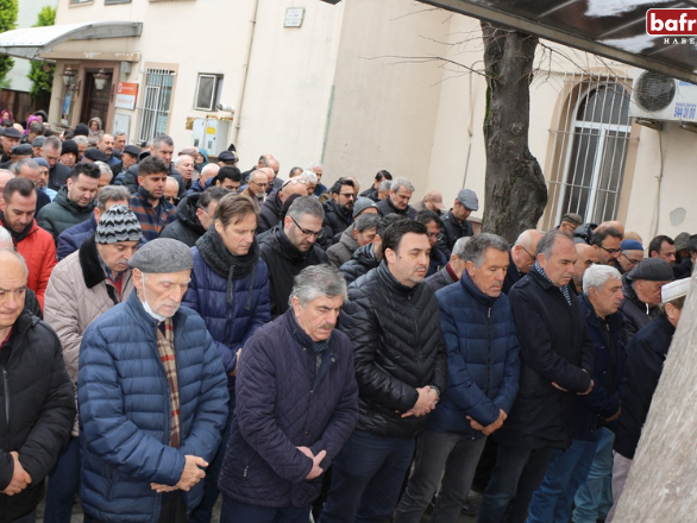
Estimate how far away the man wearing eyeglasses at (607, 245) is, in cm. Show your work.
Edges: (607, 227), (607, 265)
Actual size ≈ 35.3 cm
Apparent size = 265 - 227 = 38 px
Focal length ≈ 840 px
Depth = focal length * actual size / apparent size = 840 * 35.3 / 38 = 780.3 cm
